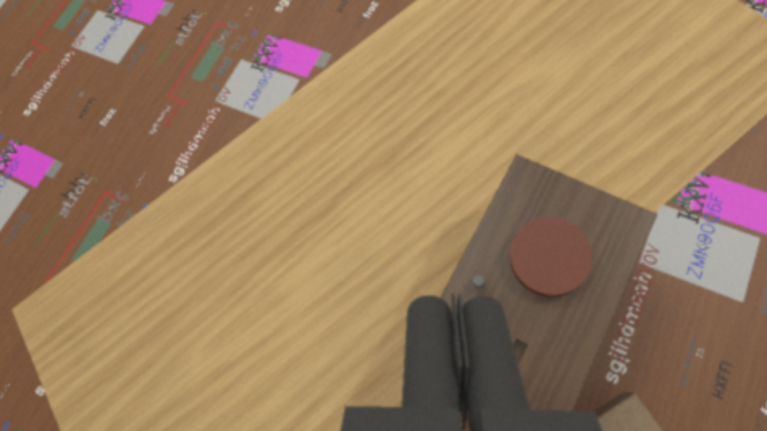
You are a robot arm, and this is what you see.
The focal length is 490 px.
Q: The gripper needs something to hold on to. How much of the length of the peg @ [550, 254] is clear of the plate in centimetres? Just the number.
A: 0.8
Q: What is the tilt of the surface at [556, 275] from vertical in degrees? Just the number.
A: 90
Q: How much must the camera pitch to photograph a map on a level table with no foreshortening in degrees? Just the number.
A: 21
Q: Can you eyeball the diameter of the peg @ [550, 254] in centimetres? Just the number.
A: 3.5
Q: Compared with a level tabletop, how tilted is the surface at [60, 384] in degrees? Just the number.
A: 0
